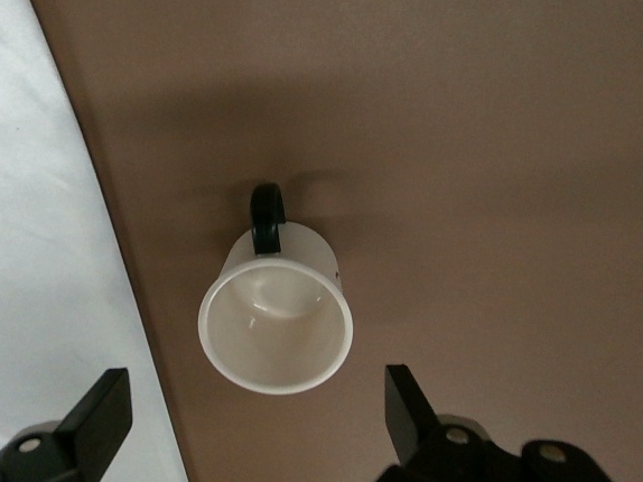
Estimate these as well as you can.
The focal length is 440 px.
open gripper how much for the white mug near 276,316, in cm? approx. 8.7 centimetres
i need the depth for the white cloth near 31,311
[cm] approx. 36.8 centimetres
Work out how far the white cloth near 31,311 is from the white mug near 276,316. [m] approx. 0.210 metres
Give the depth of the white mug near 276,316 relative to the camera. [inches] approx. 14.0 inches
